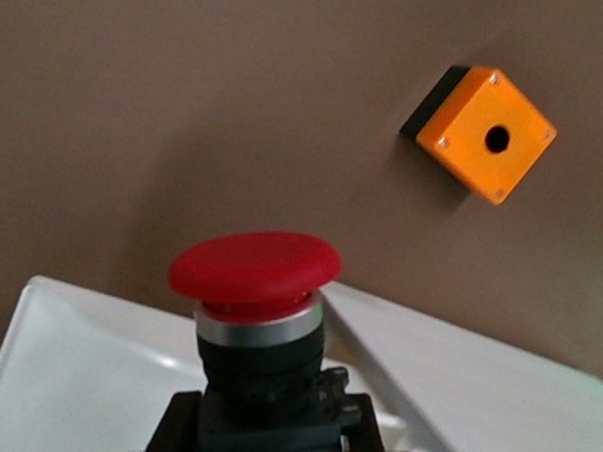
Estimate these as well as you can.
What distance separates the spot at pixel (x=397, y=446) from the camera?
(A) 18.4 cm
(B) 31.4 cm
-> (B)
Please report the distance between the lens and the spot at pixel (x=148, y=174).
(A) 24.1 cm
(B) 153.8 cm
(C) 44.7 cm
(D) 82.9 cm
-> (C)
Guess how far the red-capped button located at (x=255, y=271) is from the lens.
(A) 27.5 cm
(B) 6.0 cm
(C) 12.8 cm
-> (C)
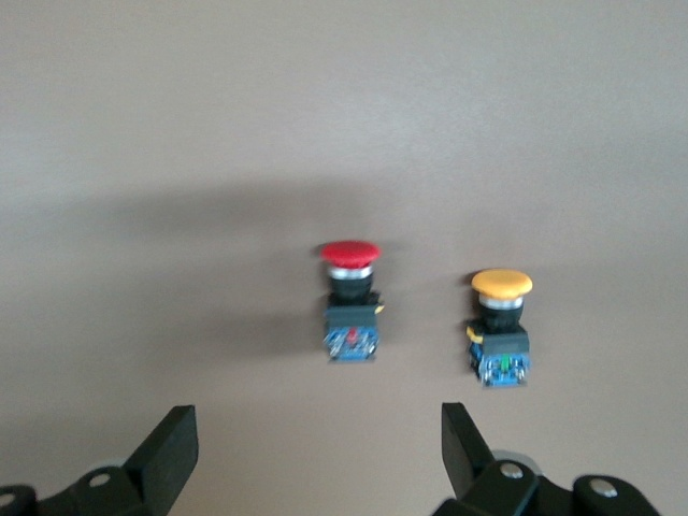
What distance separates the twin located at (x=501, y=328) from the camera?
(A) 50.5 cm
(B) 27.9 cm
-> (B)
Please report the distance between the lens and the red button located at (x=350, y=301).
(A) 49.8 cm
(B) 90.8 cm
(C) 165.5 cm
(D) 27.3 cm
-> (D)
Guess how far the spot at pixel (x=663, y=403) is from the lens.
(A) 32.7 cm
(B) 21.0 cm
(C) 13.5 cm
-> (A)
